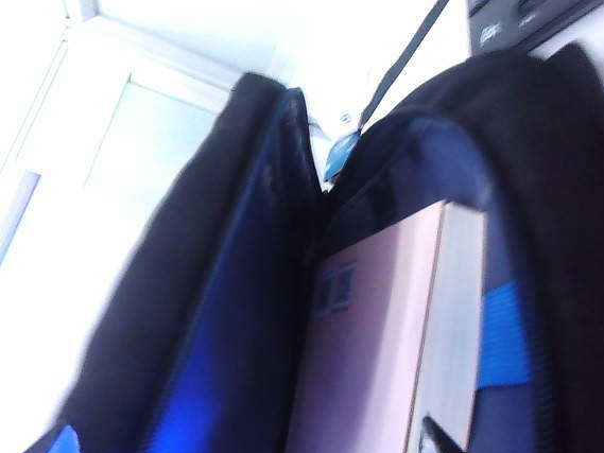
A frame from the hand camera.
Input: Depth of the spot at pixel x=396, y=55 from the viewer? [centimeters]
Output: About 48.8cm.
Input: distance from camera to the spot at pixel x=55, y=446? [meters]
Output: About 0.085m.
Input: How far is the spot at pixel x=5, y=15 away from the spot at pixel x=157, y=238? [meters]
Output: About 0.671m.
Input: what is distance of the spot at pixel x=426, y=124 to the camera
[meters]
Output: About 0.244m.
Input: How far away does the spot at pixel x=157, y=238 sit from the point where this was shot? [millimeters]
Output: About 181mm.
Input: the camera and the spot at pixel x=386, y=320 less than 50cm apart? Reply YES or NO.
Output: YES.
